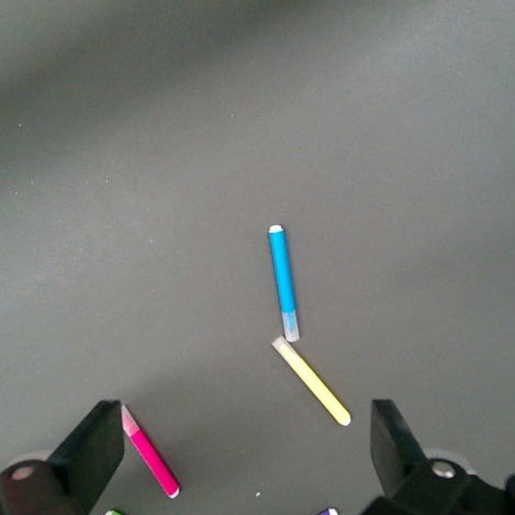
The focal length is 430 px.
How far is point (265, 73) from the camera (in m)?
0.448
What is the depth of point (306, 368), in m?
0.492
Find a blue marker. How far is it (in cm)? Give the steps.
Position in the image: (277, 236)
Opposite edges: (275, 225), (293, 340)
Size in pixels = sqrt((293 - 275)**2 + (340 - 225)**2) = 116 px
Real size ~ 13.4 cm
Depth = focal length * real size / size in pixels = 430 * 13.4 / 116 = 49.7 cm
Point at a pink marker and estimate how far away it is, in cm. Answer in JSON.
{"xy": [135, 434], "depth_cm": 51.9}
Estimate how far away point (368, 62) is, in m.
0.442
